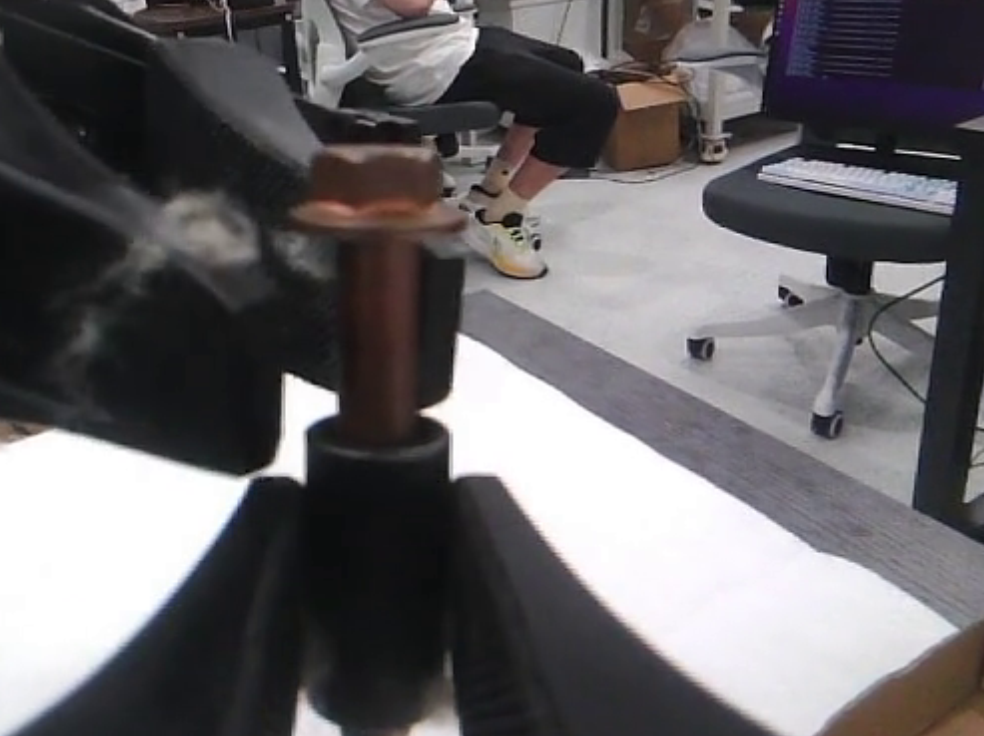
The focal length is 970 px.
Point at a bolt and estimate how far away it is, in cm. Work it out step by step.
Position in the image: (376, 194)
Edges: (364, 147), (416, 394)
Apparent span = sqrt((416 - 364)^2 + (394 - 147)^2) = 252 px
True span: about 2.8 cm
Depth = focal length * true span / apparent span = 970 * 2.8 / 252 = 10.8 cm
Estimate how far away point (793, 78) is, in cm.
209.0
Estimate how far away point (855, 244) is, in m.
1.756
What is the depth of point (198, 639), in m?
0.081
